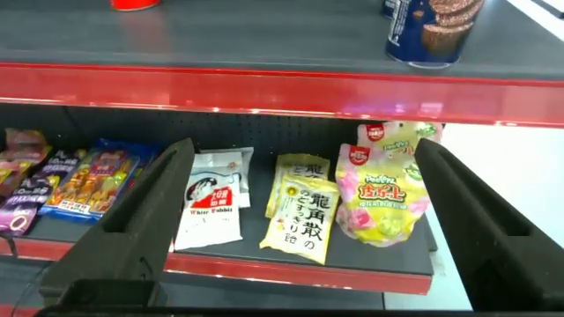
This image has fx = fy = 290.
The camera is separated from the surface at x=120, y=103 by 0.287 m.
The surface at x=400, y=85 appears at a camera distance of 0.256 m.
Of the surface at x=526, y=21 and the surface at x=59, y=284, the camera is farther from the surface at x=526, y=21.
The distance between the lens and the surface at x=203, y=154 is 0.700 m.
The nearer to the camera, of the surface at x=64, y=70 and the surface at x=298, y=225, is the surface at x=64, y=70.
